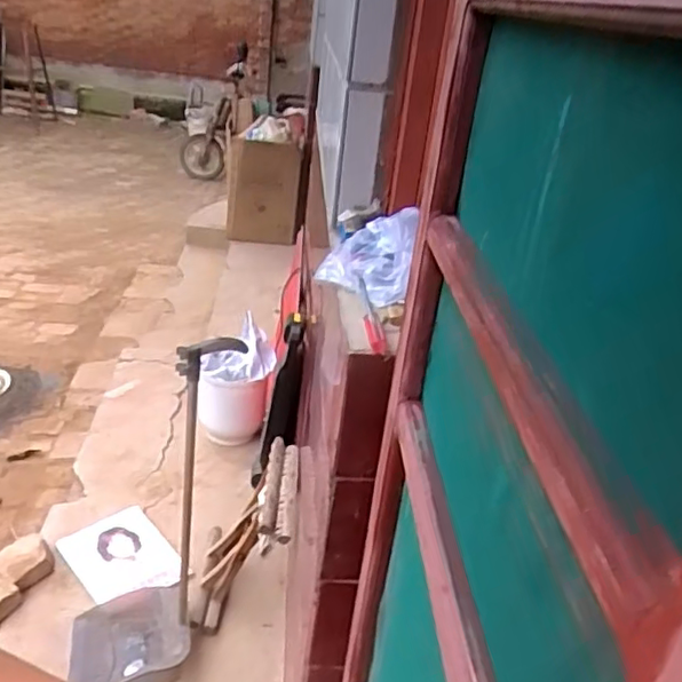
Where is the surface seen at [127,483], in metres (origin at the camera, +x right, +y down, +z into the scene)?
(-0.674, 0.450, 2.129)

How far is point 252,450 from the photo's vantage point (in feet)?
7.713

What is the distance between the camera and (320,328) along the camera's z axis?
76.07 inches

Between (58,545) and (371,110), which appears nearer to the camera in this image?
(371,110)

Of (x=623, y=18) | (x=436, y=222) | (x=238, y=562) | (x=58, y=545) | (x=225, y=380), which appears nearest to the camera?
(x=623, y=18)

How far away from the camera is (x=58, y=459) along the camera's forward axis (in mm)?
2667

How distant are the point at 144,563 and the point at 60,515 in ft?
1.344

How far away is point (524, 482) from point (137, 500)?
166.3cm

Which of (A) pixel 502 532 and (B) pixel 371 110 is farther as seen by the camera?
(B) pixel 371 110

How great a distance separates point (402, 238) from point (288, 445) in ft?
2.969

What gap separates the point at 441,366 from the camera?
73.8 centimetres

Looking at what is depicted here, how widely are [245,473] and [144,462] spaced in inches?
12.94

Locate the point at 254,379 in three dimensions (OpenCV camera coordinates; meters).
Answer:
(-0.282, 0.125, 2.200)

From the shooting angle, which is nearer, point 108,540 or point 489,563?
point 489,563

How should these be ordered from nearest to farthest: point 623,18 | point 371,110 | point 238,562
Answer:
point 623,18 → point 371,110 → point 238,562

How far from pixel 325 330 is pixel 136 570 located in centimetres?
83.6

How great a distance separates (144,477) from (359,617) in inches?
52.94

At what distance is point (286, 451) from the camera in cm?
176.9

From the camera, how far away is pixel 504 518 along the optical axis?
27.23 inches

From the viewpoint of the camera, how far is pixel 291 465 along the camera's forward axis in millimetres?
1728

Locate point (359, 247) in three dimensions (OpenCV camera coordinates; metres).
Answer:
(0.030, -0.147, 1.064)

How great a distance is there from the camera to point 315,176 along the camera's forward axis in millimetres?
2830

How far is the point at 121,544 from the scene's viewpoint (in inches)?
73.88
